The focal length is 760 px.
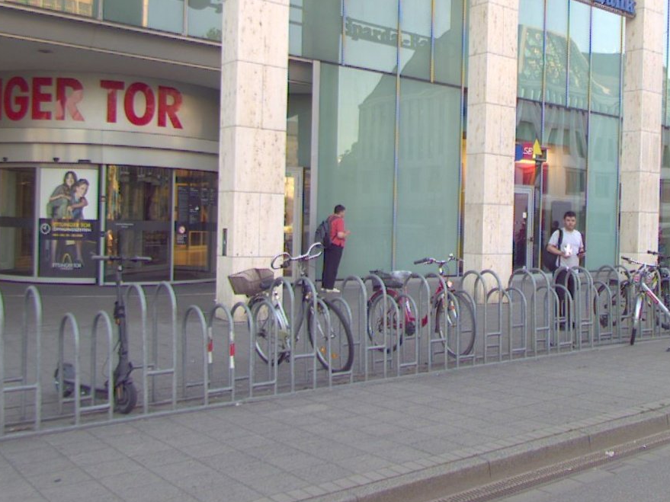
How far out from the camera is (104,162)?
1580 centimetres

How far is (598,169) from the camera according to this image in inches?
826

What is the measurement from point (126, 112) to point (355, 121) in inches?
182

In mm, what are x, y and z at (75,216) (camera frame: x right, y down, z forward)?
(-5212, -689, 15957)

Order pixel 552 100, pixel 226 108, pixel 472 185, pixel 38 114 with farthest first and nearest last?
pixel 552 100 > pixel 38 114 > pixel 472 185 > pixel 226 108

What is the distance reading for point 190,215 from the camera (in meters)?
16.8

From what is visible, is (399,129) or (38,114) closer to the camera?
(38,114)

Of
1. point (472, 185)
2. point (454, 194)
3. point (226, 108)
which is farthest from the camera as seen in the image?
point (454, 194)

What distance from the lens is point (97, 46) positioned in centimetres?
1358

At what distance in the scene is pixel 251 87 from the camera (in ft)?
36.3

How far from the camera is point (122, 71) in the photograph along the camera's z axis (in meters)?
15.5

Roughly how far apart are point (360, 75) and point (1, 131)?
7.30m

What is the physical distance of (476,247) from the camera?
14082mm

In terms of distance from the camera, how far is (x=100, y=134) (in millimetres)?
15501

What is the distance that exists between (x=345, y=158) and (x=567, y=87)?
302 inches

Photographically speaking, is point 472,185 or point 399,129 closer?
point 472,185

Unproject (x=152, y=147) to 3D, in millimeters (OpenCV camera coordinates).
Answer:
(-3728, -2080, 16010)

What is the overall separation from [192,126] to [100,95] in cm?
188

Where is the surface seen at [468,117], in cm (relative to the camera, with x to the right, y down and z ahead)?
(254, -244, 1410)

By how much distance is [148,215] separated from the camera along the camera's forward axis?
65.9ft

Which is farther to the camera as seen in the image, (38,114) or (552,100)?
(552,100)

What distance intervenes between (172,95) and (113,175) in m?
3.37

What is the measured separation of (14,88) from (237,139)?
6.89 metres
